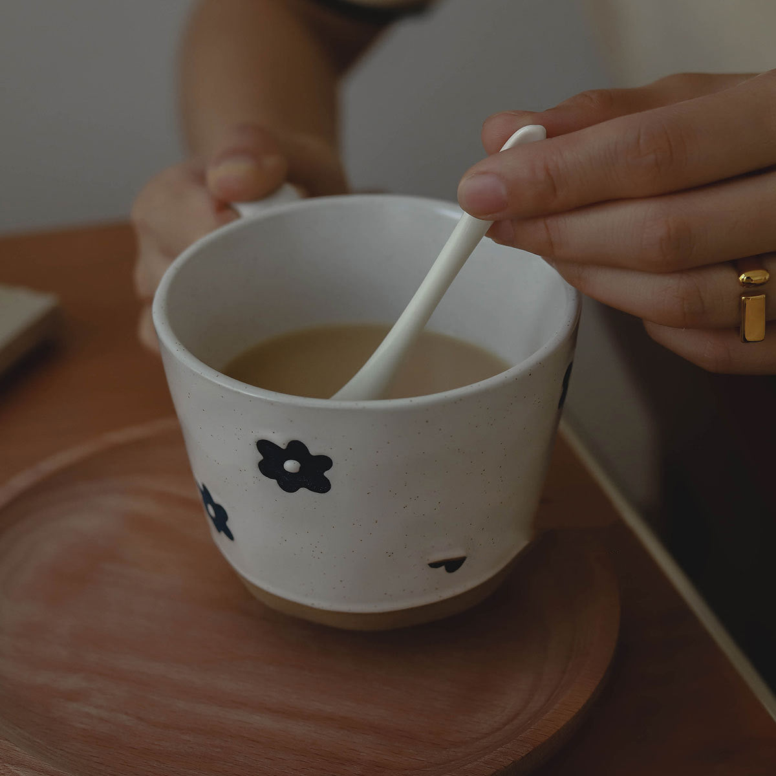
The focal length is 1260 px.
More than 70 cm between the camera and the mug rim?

no

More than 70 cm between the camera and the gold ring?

no

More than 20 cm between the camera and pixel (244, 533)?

yes

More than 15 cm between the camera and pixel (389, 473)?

yes

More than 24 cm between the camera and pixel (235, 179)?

yes

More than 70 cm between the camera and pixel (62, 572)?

no

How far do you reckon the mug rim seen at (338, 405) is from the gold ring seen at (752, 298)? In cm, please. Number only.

10.6

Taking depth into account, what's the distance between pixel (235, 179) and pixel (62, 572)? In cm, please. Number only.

12.9

